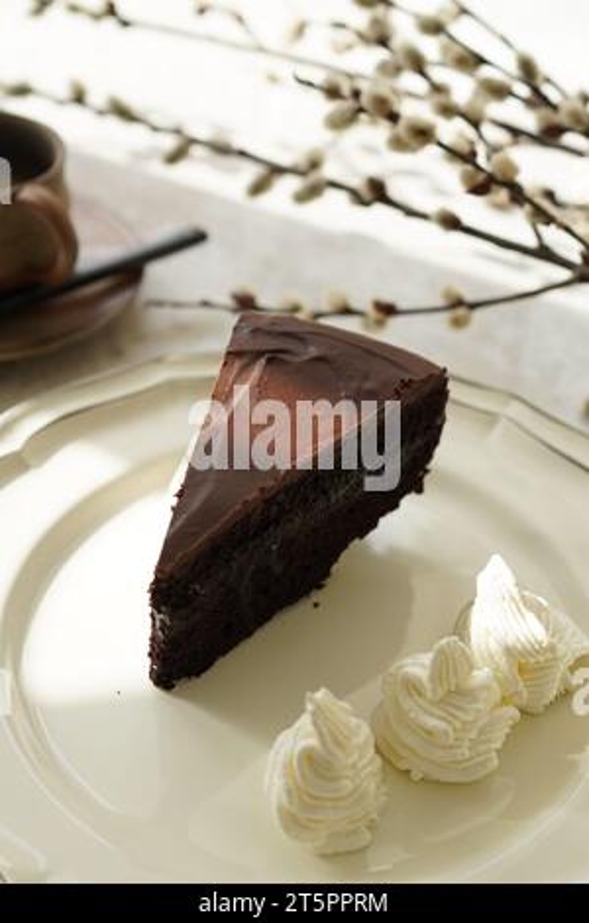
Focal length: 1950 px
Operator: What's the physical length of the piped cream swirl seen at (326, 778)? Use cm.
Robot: 3.8 centimetres
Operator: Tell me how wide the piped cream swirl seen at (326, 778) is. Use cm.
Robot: 2.7 centimetres
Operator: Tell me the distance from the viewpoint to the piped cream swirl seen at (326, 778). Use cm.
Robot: 45.3 centimetres
